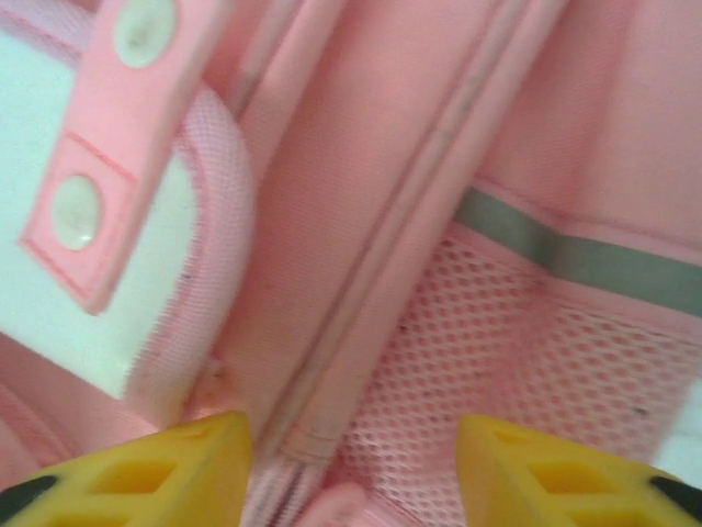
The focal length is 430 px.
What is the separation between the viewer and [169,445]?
7.4 centimetres

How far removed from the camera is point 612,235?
0.09 m

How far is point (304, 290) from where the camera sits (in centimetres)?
8.7

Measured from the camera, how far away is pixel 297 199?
0.282 feet

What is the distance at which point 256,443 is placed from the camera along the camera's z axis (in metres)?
0.09

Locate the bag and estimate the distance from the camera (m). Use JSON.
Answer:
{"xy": [362, 165], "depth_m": 0.083}

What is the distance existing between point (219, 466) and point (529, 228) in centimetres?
7.9

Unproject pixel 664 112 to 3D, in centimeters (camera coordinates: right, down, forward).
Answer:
(6.2, -3.1, 8.5)

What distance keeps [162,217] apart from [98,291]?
0.02 meters

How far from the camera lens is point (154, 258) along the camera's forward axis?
0.243ft

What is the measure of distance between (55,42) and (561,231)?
0.349ft

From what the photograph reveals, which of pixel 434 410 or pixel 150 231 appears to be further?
pixel 434 410

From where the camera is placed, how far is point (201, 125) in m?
0.07

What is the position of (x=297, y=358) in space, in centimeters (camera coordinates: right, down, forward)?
(-1.1, 1.9, 9.0)

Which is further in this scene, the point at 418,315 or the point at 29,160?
the point at 418,315

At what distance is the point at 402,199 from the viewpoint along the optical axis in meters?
0.09
